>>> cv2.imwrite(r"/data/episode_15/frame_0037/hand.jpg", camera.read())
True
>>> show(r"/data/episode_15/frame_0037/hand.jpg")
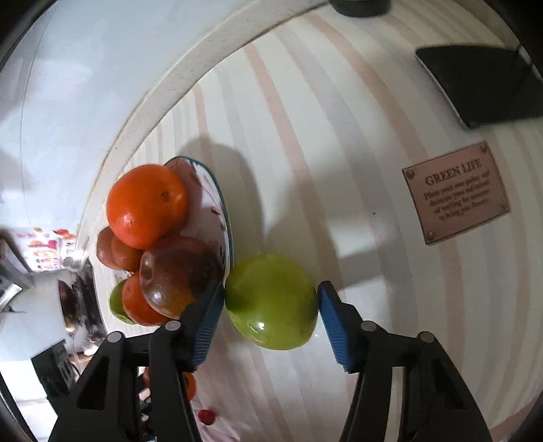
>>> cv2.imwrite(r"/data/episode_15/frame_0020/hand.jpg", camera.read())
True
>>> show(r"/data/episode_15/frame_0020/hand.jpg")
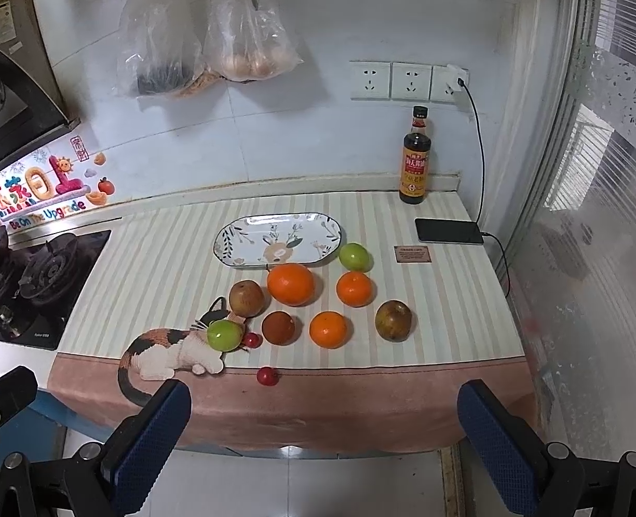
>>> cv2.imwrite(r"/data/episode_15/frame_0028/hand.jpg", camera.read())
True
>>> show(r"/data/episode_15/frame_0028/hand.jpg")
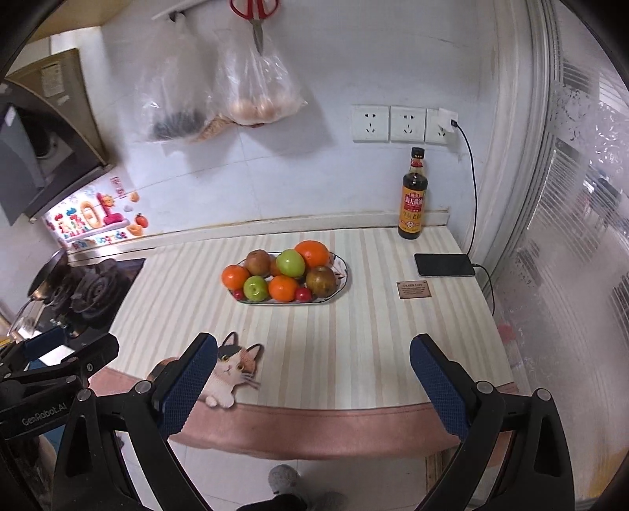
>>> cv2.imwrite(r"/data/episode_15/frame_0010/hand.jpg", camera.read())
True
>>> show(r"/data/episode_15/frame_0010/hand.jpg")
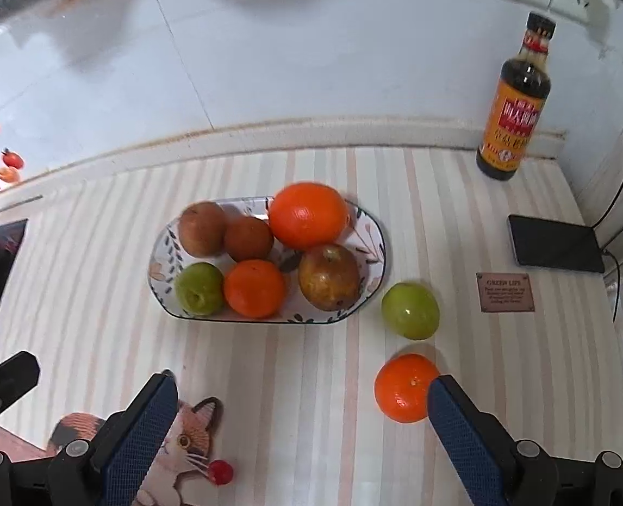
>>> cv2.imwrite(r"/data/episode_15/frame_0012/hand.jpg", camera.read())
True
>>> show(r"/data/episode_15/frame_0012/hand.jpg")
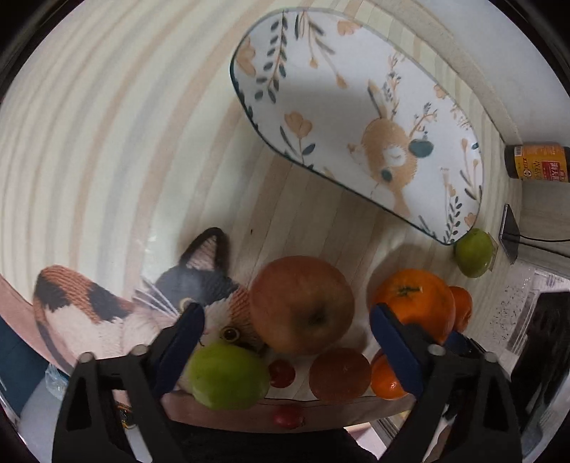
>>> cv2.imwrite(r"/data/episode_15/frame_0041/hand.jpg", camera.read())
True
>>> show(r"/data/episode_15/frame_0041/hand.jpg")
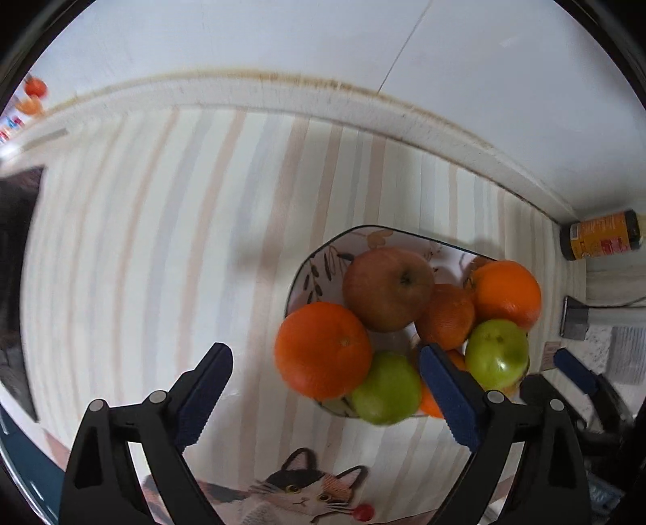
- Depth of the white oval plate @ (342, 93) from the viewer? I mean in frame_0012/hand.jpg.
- 14 centimeters
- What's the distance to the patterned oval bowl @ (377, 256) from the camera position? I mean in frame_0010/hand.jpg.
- 36 centimeters
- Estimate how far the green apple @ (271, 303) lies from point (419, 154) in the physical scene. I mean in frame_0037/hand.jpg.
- 12 centimeters
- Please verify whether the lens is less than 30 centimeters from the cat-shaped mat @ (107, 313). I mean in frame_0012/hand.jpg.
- Yes
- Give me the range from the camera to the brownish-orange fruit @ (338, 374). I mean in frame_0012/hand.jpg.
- 14 centimeters
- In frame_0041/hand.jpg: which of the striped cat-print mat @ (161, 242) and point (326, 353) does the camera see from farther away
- The striped cat-print mat @ (161, 242)
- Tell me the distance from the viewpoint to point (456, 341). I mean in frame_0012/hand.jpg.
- 15 centimeters
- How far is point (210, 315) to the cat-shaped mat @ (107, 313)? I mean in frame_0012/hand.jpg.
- 10 centimeters
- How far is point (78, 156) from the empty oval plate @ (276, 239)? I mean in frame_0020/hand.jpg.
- 66 centimeters
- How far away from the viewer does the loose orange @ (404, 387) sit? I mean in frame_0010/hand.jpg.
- 27 centimeters
